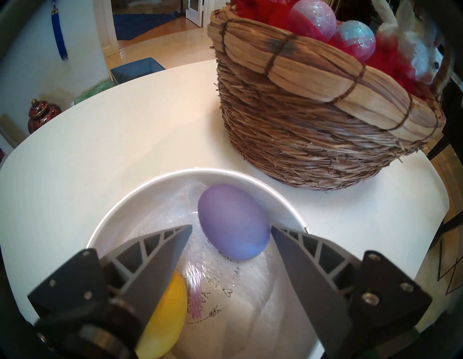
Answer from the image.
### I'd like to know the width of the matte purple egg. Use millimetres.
54

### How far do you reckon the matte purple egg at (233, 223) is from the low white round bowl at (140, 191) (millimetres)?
63

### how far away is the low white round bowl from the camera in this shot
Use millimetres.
108

